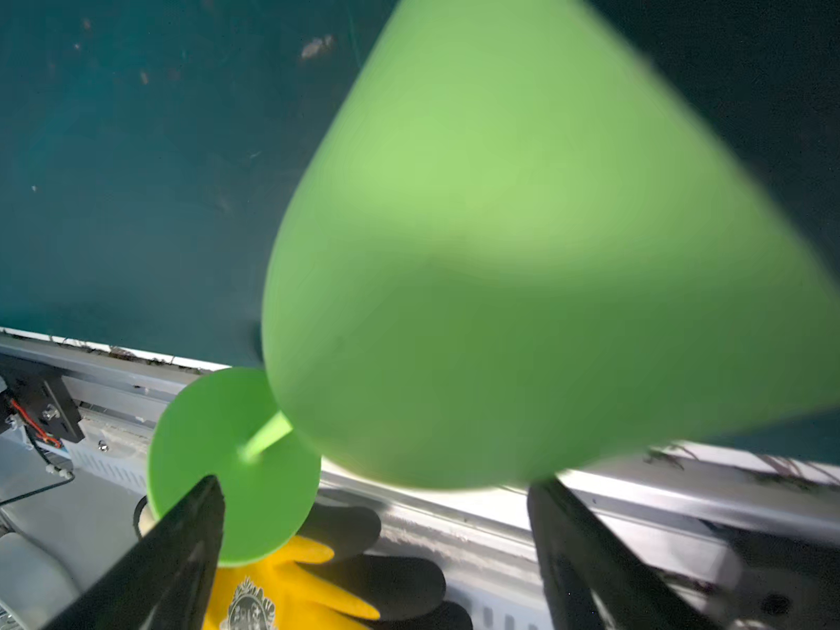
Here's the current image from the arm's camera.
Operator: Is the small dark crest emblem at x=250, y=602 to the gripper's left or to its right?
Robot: My answer: left.
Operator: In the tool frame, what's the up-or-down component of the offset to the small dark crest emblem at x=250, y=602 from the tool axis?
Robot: That's 0.162 meters down, gripper frame.
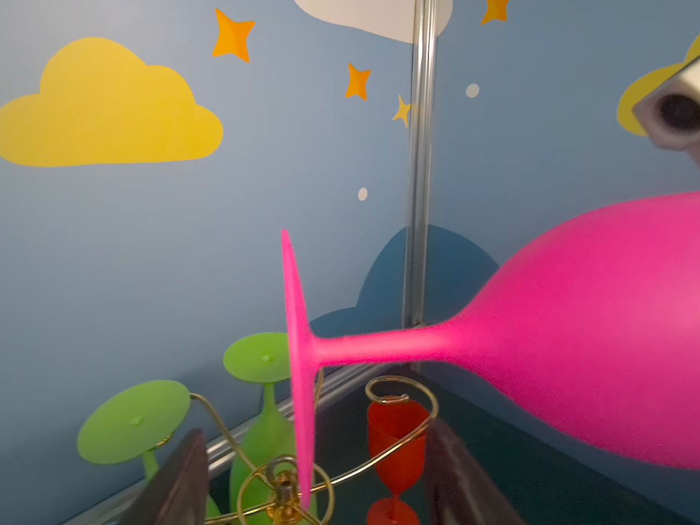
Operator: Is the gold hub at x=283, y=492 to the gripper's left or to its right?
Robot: My answer: left.
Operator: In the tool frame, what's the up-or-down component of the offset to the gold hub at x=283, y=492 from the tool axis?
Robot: That's 0.137 meters down, gripper frame.
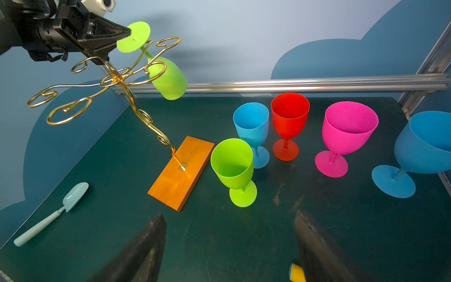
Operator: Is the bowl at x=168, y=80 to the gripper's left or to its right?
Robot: My answer: left.
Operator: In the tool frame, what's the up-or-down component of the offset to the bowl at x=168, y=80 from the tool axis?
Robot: That's 0.012 meters up, gripper frame.
